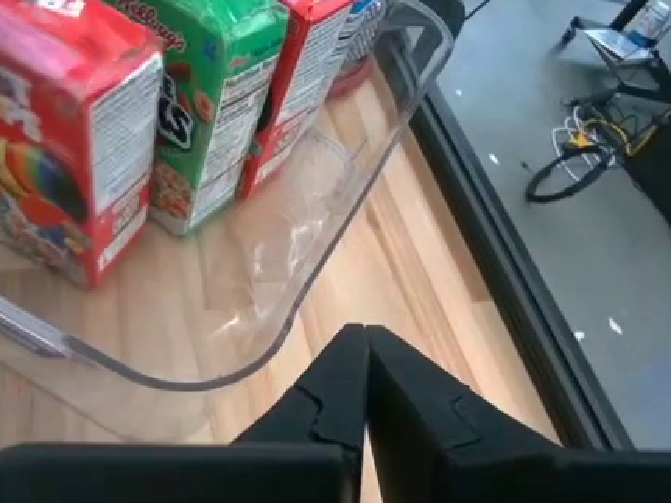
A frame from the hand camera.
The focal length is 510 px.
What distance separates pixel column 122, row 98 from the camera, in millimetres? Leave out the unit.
156
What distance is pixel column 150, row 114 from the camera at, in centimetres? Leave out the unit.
17.7
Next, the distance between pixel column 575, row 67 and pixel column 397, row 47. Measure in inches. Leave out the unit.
101.3
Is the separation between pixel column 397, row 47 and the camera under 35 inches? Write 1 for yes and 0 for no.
1
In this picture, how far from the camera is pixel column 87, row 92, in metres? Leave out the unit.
0.144
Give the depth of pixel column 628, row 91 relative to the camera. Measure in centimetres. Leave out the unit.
236.8
